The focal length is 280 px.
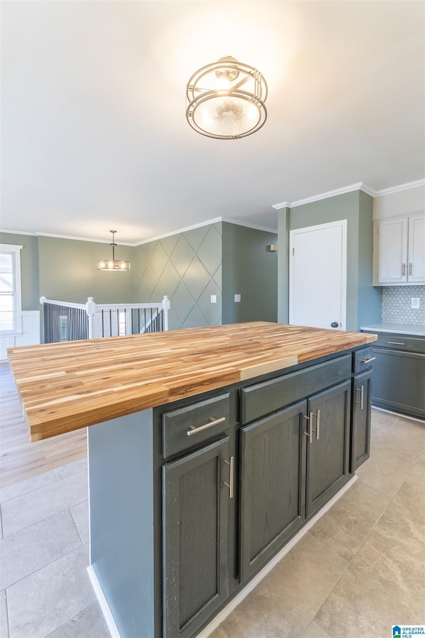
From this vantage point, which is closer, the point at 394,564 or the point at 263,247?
the point at 394,564

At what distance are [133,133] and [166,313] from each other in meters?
2.19

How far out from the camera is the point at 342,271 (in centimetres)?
315

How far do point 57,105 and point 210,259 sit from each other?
286 centimetres

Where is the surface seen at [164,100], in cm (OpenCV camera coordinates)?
(-29, -130, 169)

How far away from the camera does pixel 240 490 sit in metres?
1.04

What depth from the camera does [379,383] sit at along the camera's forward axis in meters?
3.00

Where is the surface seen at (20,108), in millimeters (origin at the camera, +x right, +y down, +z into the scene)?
(-1191, -1304, 1765)

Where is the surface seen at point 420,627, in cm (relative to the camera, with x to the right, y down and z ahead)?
(78, 116, 107)

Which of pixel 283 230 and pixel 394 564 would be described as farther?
pixel 283 230

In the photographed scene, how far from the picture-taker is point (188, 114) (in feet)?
4.38

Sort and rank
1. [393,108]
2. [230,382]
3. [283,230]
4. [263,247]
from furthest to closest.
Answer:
[263,247] → [283,230] → [393,108] → [230,382]

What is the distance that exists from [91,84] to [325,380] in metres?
2.02

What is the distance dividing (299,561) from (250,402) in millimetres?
941

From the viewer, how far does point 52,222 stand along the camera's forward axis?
14.7 feet

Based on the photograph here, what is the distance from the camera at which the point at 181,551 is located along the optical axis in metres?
0.86

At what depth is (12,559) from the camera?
4.48 feet

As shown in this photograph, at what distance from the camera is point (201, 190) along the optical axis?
3158 mm

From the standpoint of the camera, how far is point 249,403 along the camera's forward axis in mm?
1038

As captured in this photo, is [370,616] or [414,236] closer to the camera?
[370,616]

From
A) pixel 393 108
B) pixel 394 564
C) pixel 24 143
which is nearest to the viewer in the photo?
pixel 394 564

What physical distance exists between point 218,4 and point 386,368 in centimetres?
308

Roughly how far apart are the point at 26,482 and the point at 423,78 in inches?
135
